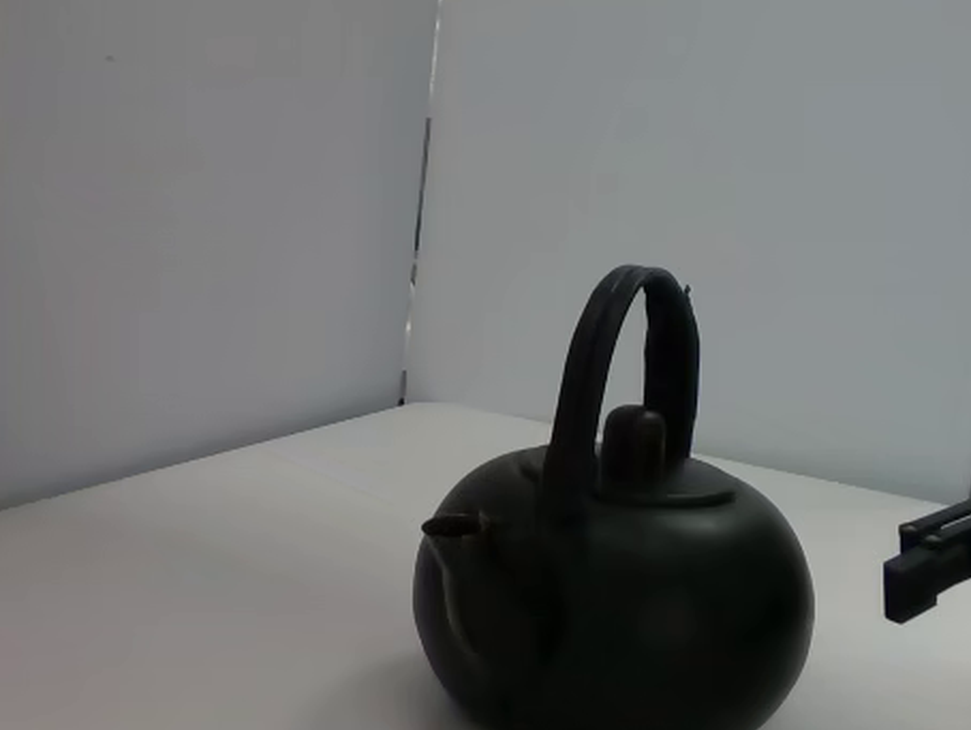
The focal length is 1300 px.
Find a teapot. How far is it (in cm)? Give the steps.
Location: (612, 600)
Edge pixels: (417, 623), (739, 480)
Span in pixels = √((739 - 417)² + (623 - 480)²) = 352 px
Physical span ≈ 11.5 cm
Distance = focal length · physical span / span in pixels = 1300 · 11.5 / 352 = 42.5 cm
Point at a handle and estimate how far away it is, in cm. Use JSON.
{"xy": [670, 343], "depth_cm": 44.9}
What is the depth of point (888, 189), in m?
0.822
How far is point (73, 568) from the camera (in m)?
0.548
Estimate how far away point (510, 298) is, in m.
0.932
